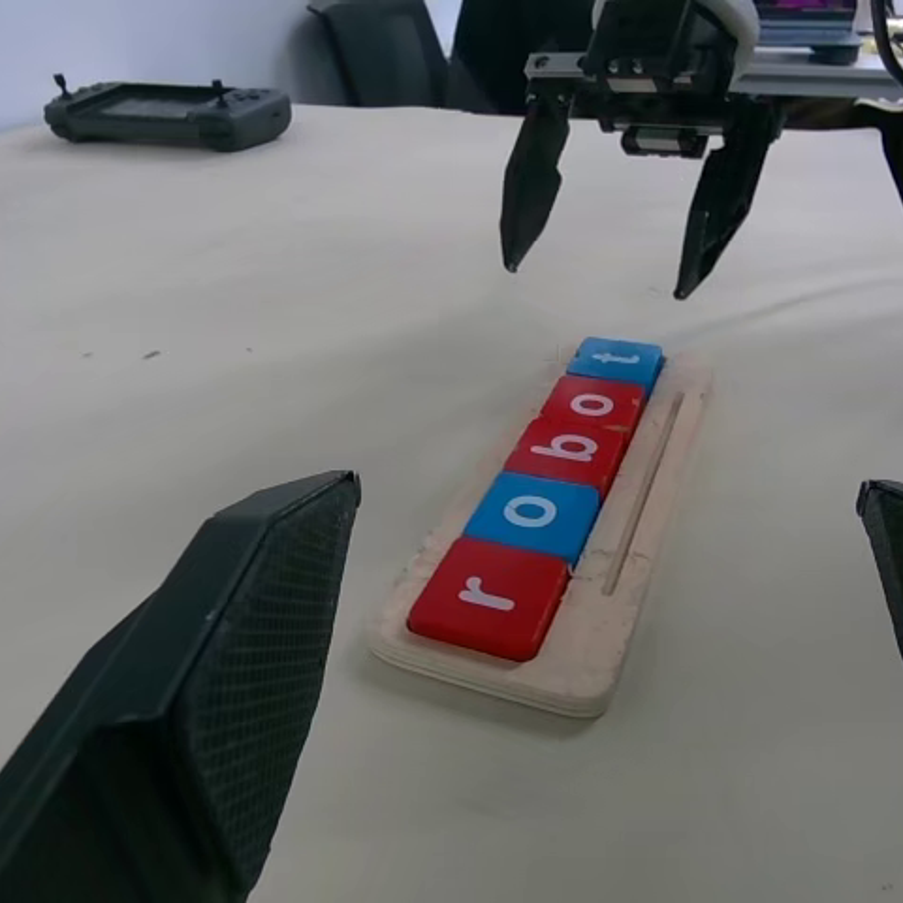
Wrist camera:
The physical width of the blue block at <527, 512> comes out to 3.1 cm.
